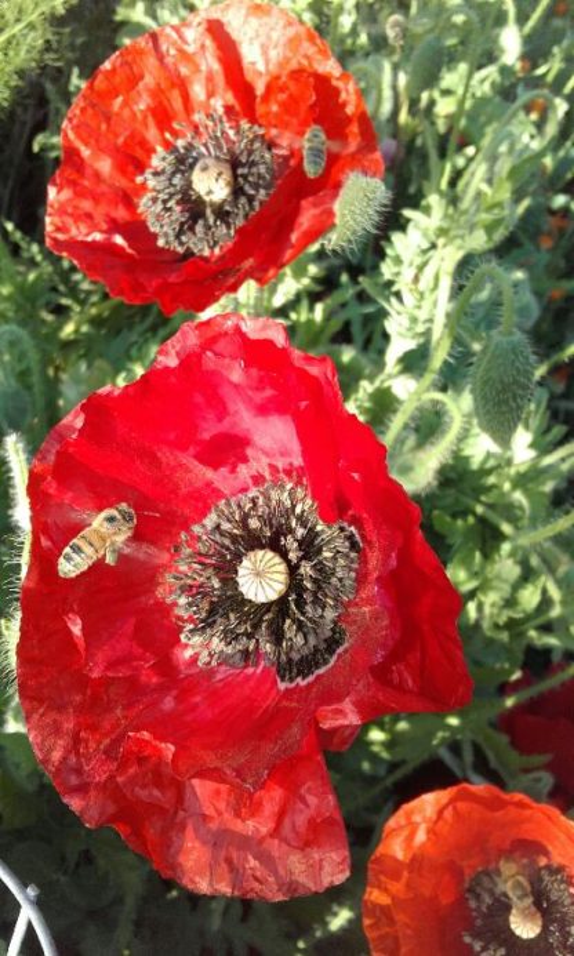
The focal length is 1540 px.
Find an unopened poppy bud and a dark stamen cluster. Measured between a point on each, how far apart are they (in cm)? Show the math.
Unopened poppy bud: pixel (502, 385), depth ~ 23.4 cm
Dark stamen cluster: pixel (278, 620), depth ~ 22.9 cm
Offset in the image plane ~ 4.9 cm
Depth offset = 23.4 - 22.9 = 0.5 cm
Total distance = sqrt(offset in the image plane**2 + depth offset**2) = sqrt(4.9**2 + 0.5**2) = 4.9 cm
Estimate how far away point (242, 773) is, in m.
0.197
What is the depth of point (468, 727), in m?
0.256
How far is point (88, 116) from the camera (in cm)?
25.8
